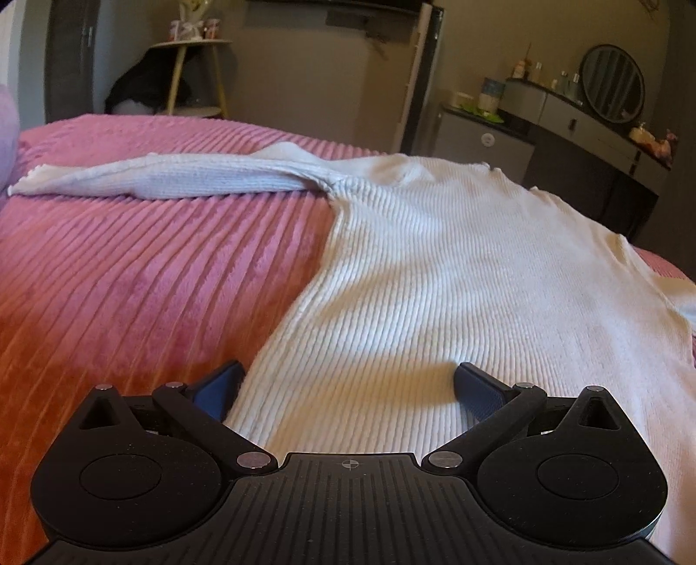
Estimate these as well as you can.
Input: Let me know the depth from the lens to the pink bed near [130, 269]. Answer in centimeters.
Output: 16.5
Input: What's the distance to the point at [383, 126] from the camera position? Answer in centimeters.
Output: 161.5
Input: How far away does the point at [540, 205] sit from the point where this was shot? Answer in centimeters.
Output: 38.4
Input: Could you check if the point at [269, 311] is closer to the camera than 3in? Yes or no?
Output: No
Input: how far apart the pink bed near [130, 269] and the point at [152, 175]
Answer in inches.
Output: 4.2
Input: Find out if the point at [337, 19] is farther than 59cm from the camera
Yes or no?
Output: Yes
